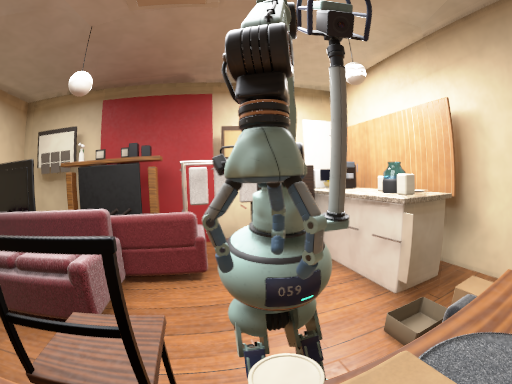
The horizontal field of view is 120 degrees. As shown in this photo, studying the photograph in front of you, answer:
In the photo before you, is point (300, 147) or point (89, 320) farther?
point (89, 320)

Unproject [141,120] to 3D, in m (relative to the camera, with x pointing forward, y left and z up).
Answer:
(3.826, 2.006, 1.253)

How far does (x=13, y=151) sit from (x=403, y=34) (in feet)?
22.162

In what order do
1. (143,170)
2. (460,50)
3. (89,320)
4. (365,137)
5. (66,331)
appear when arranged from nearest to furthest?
(66,331) → (89,320) → (460,50) → (365,137) → (143,170)

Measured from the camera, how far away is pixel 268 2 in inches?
14.53

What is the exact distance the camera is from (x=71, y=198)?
302.3 cm

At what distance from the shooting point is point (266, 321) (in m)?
0.686

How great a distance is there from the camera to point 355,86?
3.958 metres

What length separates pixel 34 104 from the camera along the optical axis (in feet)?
10.951

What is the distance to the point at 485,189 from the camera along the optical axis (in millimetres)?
1791

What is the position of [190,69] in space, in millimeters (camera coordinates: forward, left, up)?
(3588, 1084, 2027)

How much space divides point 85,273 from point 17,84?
3.946 m

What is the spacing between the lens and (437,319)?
4.210 ft

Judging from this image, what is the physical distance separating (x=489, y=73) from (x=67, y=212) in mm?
4611

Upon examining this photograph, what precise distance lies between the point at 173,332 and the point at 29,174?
8.898ft

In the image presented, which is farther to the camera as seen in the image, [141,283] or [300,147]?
[141,283]

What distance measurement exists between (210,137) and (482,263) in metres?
4.412

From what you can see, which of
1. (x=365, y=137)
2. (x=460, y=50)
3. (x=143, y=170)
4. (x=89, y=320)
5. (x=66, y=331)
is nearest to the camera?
(x=66, y=331)

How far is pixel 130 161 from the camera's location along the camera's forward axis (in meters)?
3.222

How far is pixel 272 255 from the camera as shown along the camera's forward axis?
0.569 m

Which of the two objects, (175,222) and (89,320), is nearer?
(89,320)

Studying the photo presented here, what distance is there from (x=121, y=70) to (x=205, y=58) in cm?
141.4

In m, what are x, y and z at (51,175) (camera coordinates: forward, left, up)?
(3.563, 3.976, 0.321)
